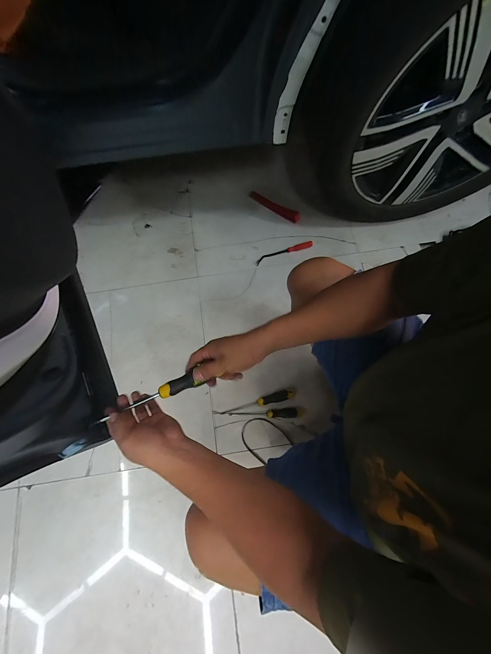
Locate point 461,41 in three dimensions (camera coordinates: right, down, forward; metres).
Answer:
(0.407, -0.537, 0.449)

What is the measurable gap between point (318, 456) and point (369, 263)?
2.313ft

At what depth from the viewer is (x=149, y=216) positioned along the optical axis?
95.6cm

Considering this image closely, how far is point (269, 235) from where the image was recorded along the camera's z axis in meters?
0.914

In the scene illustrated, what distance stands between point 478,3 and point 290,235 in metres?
0.590

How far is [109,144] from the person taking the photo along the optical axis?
61.2cm

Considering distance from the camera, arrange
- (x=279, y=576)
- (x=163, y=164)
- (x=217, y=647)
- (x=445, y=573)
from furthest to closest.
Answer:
(x=163, y=164) → (x=217, y=647) → (x=279, y=576) → (x=445, y=573)

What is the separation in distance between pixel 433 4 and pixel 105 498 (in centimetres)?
128.6

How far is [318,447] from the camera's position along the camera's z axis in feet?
1.553

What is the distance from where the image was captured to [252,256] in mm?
905

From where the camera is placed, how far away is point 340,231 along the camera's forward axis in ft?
3.012

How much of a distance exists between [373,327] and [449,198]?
83.5 centimetres

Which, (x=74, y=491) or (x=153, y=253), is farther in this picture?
(x=153, y=253)

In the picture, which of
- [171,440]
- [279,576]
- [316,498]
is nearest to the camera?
[279,576]

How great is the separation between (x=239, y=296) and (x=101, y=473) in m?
0.704

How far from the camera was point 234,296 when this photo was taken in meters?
0.860

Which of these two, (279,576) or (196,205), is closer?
(279,576)

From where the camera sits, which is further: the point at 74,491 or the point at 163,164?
the point at 163,164

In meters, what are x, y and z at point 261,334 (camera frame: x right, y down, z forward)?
(0.025, 0.012, 0.374)

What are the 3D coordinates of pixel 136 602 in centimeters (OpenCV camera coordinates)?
(-29.3, 74.0, 64.2)

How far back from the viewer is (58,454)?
35.0 centimetres

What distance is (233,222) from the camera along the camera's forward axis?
0.926 m

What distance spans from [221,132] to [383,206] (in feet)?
1.973
